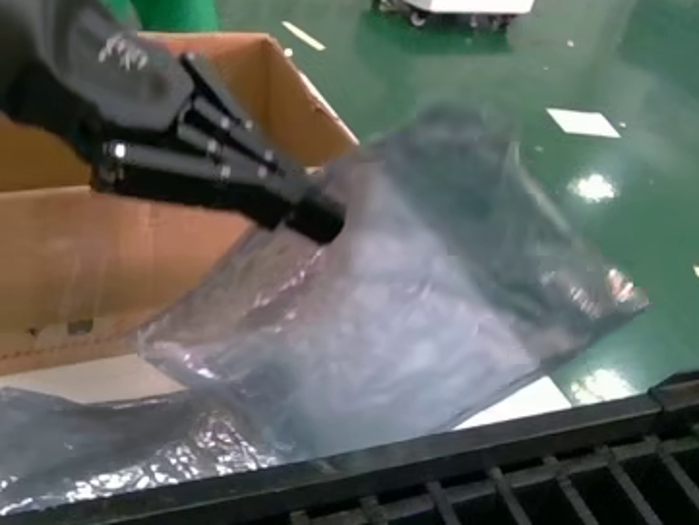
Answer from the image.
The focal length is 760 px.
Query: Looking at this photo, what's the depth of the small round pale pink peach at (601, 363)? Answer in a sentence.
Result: I can't spot any small round pale pink peach.
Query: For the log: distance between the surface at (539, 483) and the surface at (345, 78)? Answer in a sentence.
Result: My estimate is 2.48 m.
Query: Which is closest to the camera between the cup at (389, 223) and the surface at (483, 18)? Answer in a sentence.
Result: I can't spot any cup.
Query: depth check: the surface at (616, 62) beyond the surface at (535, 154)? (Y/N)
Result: Y
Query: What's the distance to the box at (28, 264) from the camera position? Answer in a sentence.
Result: It's roughly 0.51 m from the lens.
